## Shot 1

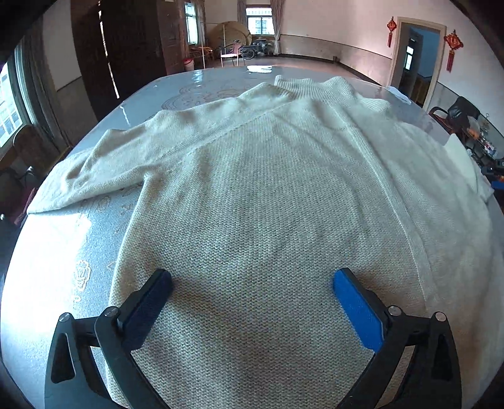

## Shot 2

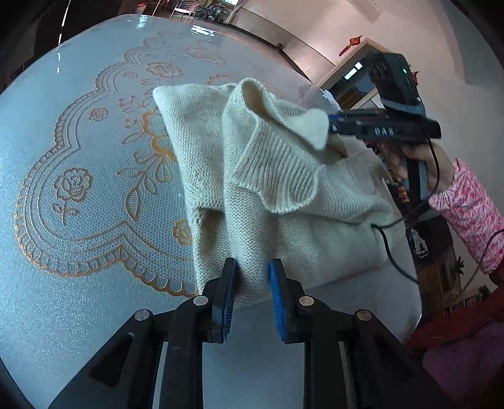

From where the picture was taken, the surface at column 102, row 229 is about 9.4 cm away.
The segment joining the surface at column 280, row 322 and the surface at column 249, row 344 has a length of 6.5 cm.
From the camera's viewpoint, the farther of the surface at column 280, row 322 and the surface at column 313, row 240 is the surface at column 313, row 240.
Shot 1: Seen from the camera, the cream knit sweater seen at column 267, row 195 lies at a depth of 15.9 cm.
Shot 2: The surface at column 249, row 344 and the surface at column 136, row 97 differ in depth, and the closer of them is the surface at column 249, row 344.
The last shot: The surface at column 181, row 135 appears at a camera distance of 13.5 cm.
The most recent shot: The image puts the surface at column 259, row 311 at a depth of 13.0 cm.
